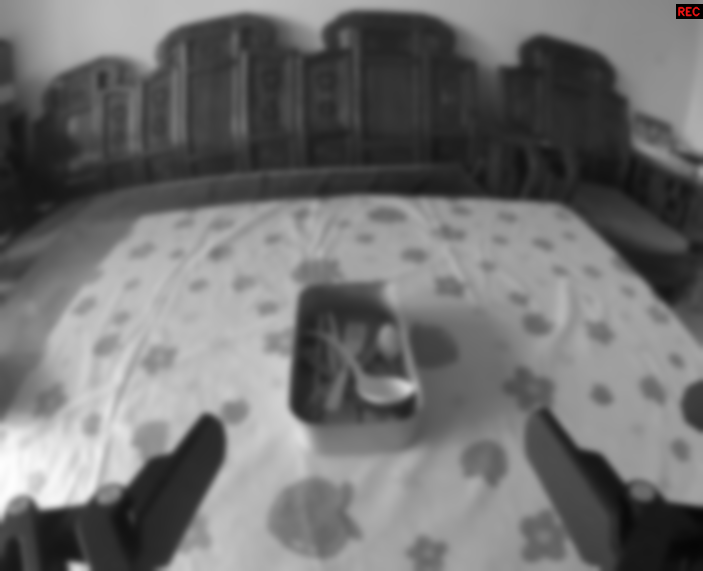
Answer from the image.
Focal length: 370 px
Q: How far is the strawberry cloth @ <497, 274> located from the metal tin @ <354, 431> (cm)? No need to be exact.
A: Somewhere around 40 centimetres.
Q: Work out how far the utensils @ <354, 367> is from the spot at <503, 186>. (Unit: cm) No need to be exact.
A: It's about 94 centimetres.
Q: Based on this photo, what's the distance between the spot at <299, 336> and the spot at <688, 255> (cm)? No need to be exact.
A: Just about 144 centimetres.
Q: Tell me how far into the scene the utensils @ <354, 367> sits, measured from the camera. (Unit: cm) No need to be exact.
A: Approximately 40 centimetres.
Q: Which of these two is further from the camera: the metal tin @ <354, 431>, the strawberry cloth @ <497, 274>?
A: The strawberry cloth, I'd say.
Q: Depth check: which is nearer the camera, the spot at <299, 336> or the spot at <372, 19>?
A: Should be the spot at <299, 336>.
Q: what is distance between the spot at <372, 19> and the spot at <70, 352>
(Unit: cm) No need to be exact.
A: That's roughly 144 centimetres.
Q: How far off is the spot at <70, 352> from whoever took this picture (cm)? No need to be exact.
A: 44 centimetres from the camera.
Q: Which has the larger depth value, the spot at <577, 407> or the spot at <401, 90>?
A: The spot at <401, 90> is more distant.
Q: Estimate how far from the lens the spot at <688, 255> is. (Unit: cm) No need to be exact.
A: 97 centimetres.
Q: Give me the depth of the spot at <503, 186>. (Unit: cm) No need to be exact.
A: 110 centimetres, roughly.
